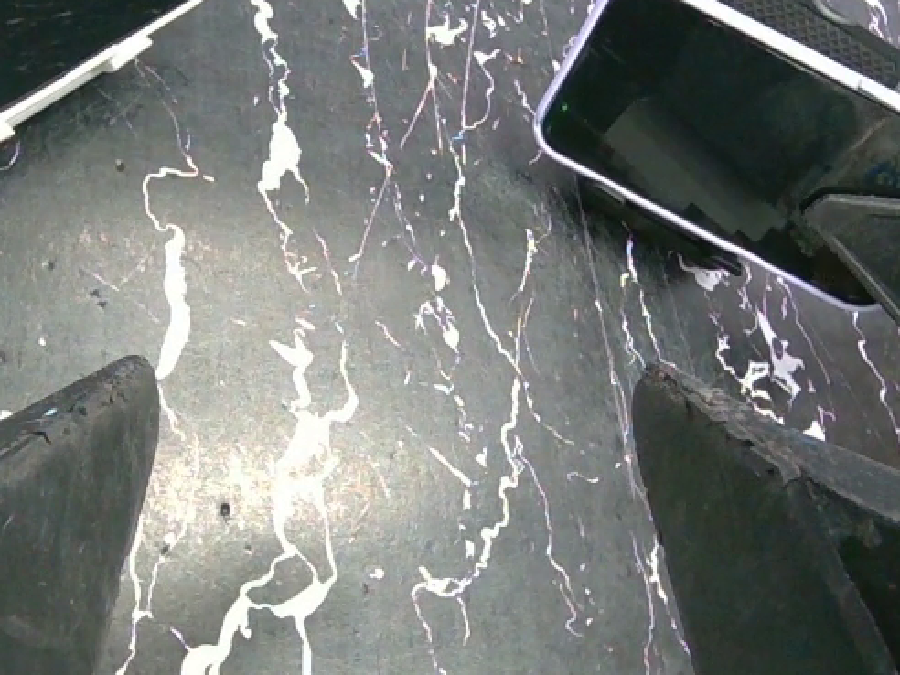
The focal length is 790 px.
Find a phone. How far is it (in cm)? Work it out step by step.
Pixel: (708, 119)
Edge pixels: (722, 247), (819, 54)
Apparent size = √((819 − 722)² + (247 − 54)²) = 216 px
Real size ≈ 7.8 cm
Depth = focal length × real size ÷ apparent size = 790 × 7.8 ÷ 216 = 28.5 cm
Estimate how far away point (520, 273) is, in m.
0.297
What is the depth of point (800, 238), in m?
0.293
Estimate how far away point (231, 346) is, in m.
0.238
